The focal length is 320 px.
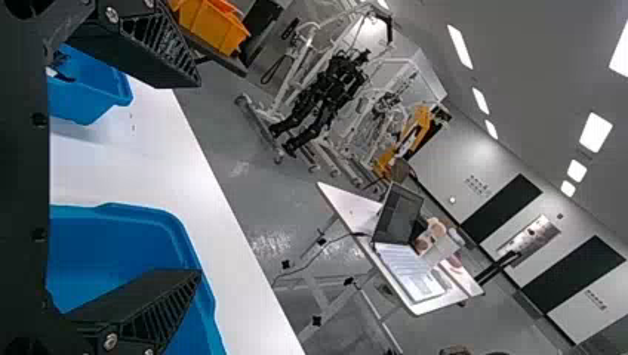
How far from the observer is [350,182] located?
15.088 ft

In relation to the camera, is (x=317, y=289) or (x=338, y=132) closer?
(x=317, y=289)

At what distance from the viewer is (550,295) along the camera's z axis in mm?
7790

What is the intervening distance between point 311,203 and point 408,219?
181.8cm

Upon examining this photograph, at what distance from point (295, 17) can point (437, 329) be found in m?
4.899

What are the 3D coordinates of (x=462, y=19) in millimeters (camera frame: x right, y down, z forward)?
(1991, -2168, 4422)

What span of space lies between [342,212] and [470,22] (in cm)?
431.1

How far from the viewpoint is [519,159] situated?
7717 mm

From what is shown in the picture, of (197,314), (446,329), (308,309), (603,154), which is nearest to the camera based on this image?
(197,314)

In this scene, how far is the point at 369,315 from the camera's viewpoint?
225.8cm

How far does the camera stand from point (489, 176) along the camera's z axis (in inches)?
311.38

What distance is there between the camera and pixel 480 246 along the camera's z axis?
8.211 m

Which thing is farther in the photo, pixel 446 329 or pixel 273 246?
pixel 446 329

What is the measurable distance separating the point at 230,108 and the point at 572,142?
521.2cm

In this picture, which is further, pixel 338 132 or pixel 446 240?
pixel 338 132

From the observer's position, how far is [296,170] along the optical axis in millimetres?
3473

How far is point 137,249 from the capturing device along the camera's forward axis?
335mm

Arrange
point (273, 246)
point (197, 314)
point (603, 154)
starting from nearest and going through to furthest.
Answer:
point (197, 314) < point (273, 246) < point (603, 154)

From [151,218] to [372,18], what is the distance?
11.231 feet

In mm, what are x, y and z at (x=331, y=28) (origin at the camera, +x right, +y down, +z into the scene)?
(176, -2163, 4699)

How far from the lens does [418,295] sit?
1065 millimetres

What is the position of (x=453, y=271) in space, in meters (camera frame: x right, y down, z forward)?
(0.698, 0.495, 1.658)

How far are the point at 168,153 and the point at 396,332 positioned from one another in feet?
7.554
